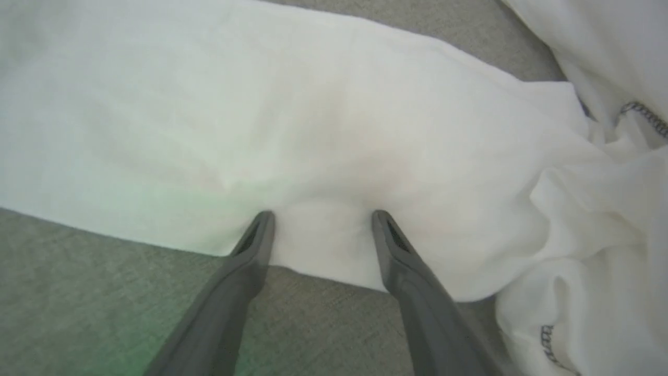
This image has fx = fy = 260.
1. Relative to the spot at column 391, row 38, how far back does the spot at column 541, row 62 sit in centimeters?
2.4 cm
2. Camera distance of the spot at column 459, row 337 in centimeters?
5.7 cm
3. Quick one: depth of the spot at column 420, row 303 in centimeters?
6.7 cm
4. Work out whether the spot at column 589, row 86 or the spot at column 430, row 319 is the more distant one.
the spot at column 589, row 86
5. Please tell me the depth of the spot at column 519, row 105 as seen from the camera. [centimeters]
13.4 cm
